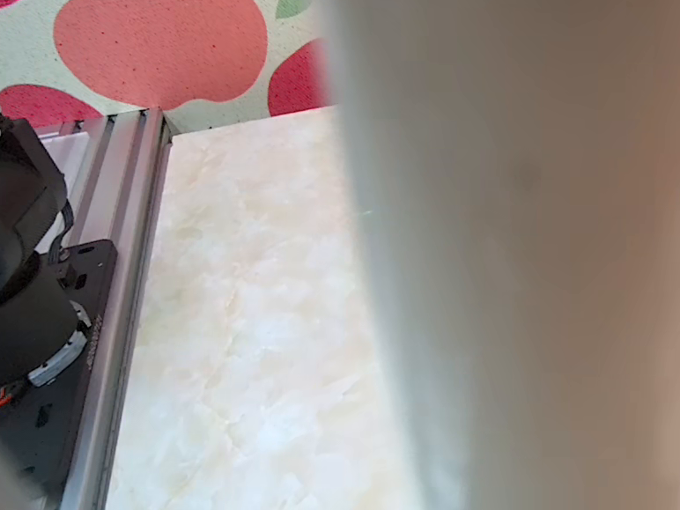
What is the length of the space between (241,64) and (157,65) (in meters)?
0.080

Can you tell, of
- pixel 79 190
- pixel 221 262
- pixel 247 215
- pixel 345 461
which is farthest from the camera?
pixel 79 190

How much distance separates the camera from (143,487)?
39.4cm

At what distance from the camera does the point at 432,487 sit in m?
0.072

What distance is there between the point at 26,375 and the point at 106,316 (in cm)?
6.1

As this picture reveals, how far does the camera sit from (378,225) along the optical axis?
0.066 meters

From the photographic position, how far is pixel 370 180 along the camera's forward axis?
64mm

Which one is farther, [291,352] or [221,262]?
[221,262]

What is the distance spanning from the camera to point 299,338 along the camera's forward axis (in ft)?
1.451

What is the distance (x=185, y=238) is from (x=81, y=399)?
142 millimetres

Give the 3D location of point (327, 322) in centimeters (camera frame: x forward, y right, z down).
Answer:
(44.6, -0.4, 4.2)

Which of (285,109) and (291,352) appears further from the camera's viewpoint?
(285,109)

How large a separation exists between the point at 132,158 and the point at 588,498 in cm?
64.4

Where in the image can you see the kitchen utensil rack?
[565,129]

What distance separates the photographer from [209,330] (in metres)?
0.468

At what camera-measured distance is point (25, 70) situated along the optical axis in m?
0.704

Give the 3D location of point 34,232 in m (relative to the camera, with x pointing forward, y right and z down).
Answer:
(0.409, -0.159, -0.016)

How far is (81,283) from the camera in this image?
52.3 centimetres
